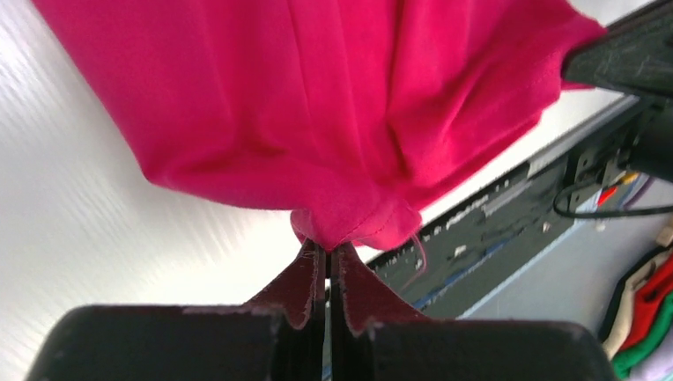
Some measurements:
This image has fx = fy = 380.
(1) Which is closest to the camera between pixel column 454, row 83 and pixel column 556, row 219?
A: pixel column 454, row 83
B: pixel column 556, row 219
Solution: A
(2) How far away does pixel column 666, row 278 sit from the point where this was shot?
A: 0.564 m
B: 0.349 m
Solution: A
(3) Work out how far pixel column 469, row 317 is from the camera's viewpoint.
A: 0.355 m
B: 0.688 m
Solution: A
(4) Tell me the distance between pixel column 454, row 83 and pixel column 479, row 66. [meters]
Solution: 0.014 m
